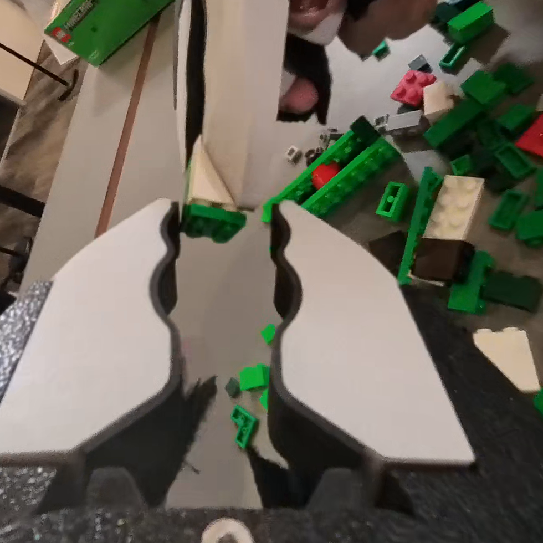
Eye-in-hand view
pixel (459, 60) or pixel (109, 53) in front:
pixel (459, 60)
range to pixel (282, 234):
11 cm
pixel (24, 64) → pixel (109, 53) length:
404 cm
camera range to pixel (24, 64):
364 cm
